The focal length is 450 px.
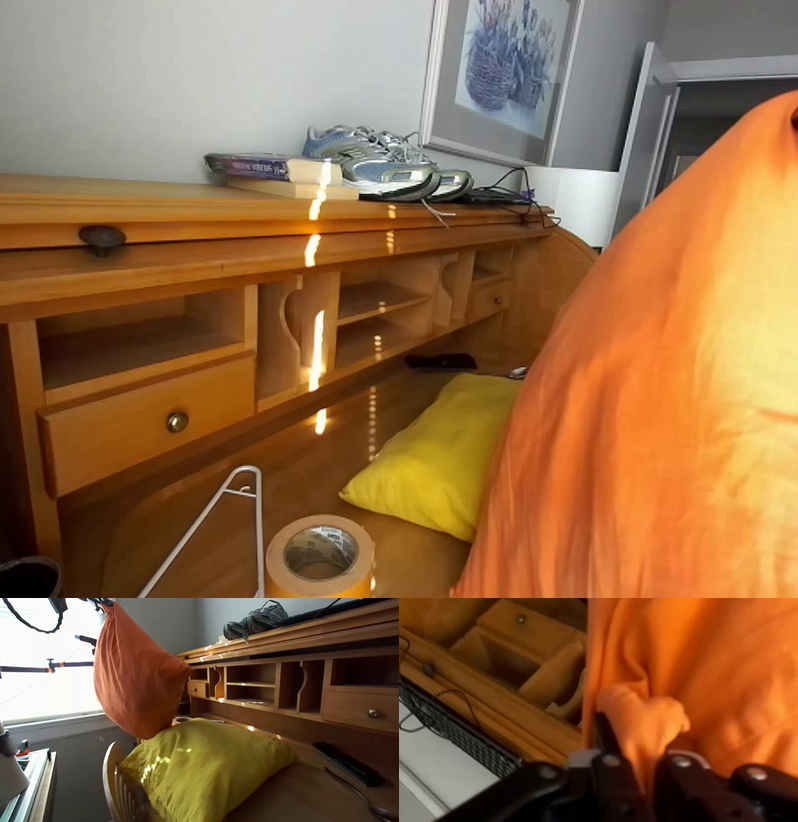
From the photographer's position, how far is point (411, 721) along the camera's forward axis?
3.531ft

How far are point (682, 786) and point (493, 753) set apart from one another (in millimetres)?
600

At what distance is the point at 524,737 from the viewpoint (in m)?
0.685

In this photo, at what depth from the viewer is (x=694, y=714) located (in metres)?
0.156

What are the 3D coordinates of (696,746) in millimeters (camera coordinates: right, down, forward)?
(31, 12, 156)

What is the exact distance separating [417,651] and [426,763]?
29.3 centimetres

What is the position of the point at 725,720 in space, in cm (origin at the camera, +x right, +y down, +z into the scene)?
(4.0, 0.3, 15.2)

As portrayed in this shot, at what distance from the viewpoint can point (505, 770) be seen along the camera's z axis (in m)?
0.705

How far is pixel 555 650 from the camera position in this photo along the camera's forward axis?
33.06 inches

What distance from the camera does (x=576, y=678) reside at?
0.838 meters

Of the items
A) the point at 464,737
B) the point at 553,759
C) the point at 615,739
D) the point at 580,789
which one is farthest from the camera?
the point at 464,737

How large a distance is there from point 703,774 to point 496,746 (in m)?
0.577

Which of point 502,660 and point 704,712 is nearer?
point 704,712

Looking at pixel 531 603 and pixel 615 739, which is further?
pixel 531 603

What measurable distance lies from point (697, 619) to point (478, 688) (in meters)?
0.641

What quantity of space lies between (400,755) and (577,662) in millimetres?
504

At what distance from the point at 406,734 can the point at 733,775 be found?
41.45 inches

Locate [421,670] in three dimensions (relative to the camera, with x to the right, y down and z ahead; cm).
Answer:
(-32.9, -7.3, 80.6)

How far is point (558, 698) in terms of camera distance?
0.815 meters

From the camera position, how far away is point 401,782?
38.33 inches

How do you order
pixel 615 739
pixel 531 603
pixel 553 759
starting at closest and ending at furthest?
pixel 615 739 → pixel 553 759 → pixel 531 603

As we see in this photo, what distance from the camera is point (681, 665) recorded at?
161 mm

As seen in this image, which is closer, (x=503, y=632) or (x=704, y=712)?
(x=704, y=712)
